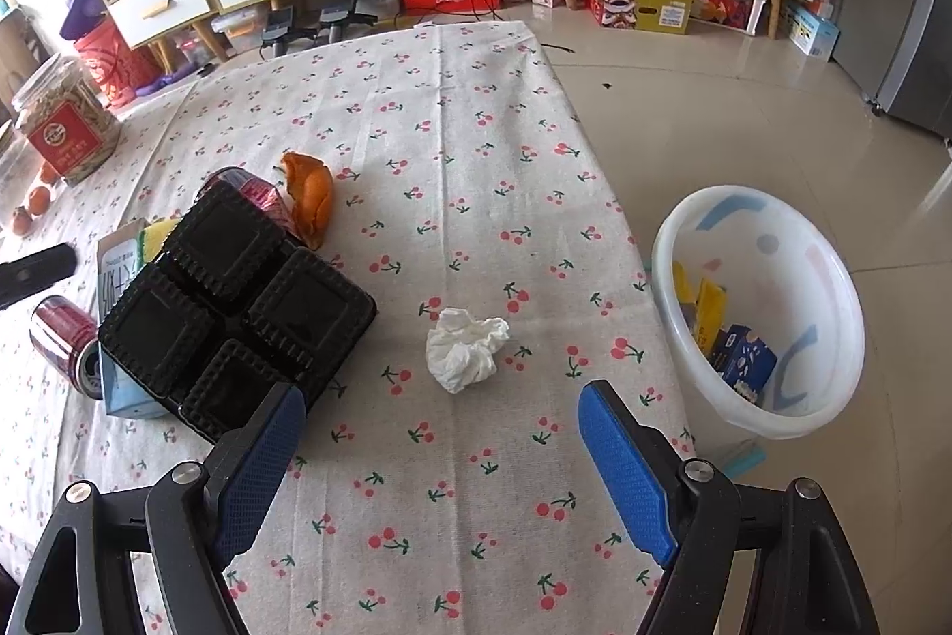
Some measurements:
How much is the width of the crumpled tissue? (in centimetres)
3.4
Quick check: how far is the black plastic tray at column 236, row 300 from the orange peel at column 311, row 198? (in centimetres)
10.5
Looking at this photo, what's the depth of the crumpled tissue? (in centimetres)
19.4
